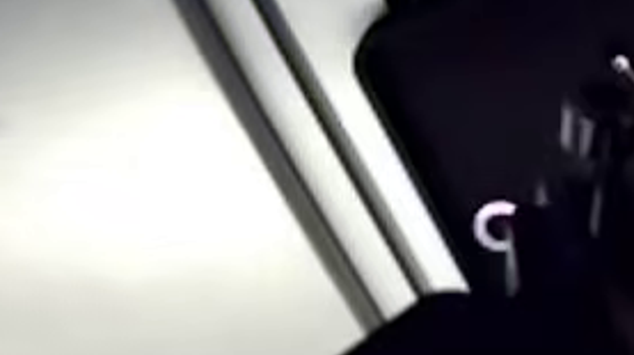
**Question:** Tell me how far into the scene the spot at pixel x=310, y=209 sits, measured from the camera. [cm] A rough figure will do. Number only.
**Answer:** 39

**Question:** If you stretched a string from the spot at pixel x=33, y=156 straight to the spot at pixel x=317, y=287, how long would it be? [cm] A rough figure will do. Number only.
**Answer:** 14

**Question:** What distance is the spot at pixel x=317, y=287 from the camera at? [cm] A rough figure will do. Number only.
**Answer:** 40

